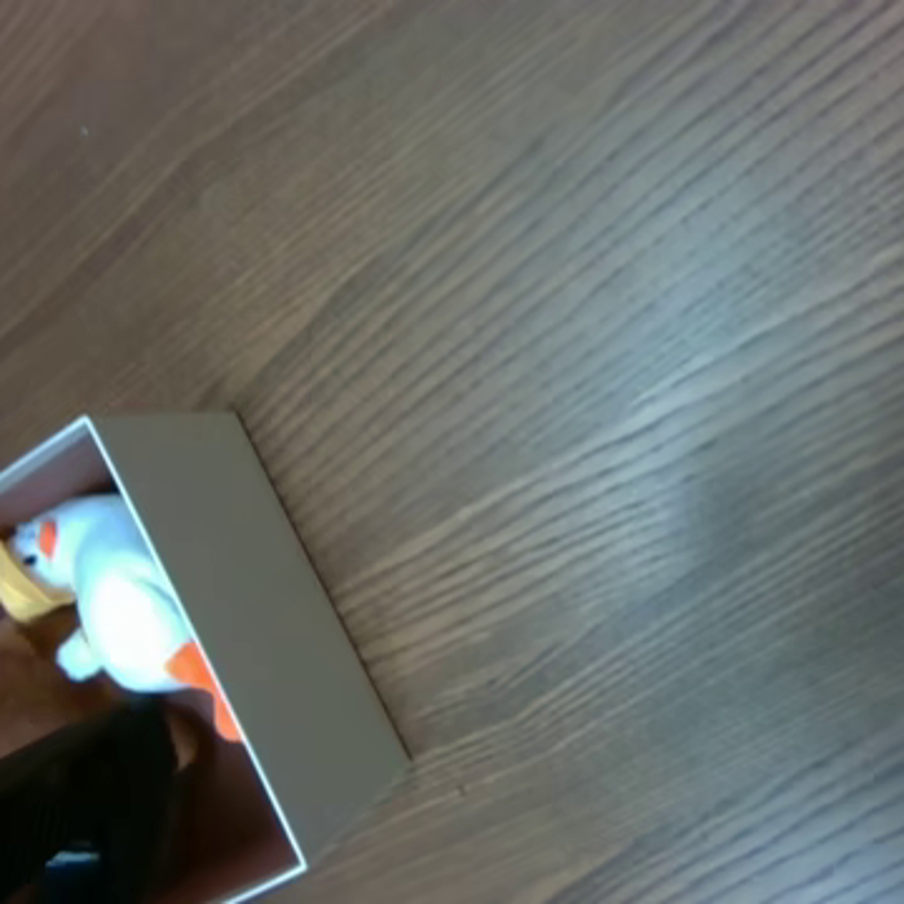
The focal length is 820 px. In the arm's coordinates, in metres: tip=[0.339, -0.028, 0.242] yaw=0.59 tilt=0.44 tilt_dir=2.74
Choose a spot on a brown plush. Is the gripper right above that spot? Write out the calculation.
Brown plush: pixel (3, 699)
Where the gripper would land: (699, 496)
Gap right in the picture ≈ -0.300 m
Gap up in the picture ≈ -0.096 m
Picture right, in the arm's axes = (cos(yaw), sin(yaw)) = (cos(0.59), sin(0.59)) = (0.831, 0.556)
Picture up, in the arm's axes = (-sin(yaw), cos(yaw)) = (-0.556, 0.831)
Move = gap right × picture right + gap up × picture up = -0.300 × (0.831, 0.556) + (-0.096) × (-0.556, 0.831) = (-0.196, -0.247) m
Target = tip + move = (0.339, -0.028) + (-0.196, -0.247) = (0.143, -0.275) m
Distance to move = √((-0.196)² + (-0.247)²) = 0.315 m
Lined up (within 0.02 m)? 0.315 ≥ 0.02, so no
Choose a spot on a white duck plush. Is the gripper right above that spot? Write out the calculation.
White duck plush: pixel (81, 548)
Where the gripper would land: (699, 496)
Gap right in the picture ≈ -0.265 m
Gap up in the picture ≈ -0.028 m
Picture right, in the arm's axes = (cos(yaw), sin(yaw)) = (cos(0.59), sin(0.59)) = (0.831, 0.556)
Picture up, in the arm's axes = (-sin(yaw), cos(yaw)) = (-0.556, 0.831)
Move = gap right × picture right + gap up × picture up = -0.265 × (0.831, 0.556) + (-0.028) × (-0.556, 0.831) = (-0.205, -0.171) m
Target = tip + move = (0.339, -0.028) + (-0.205, -0.171) = (0.134, -0.199) m
Distance to move = √((-0.205)² + (-0.171)²) = 0.267 m
Lined up (within 0.02 m)? 0.267 ≥ 0.02, so no
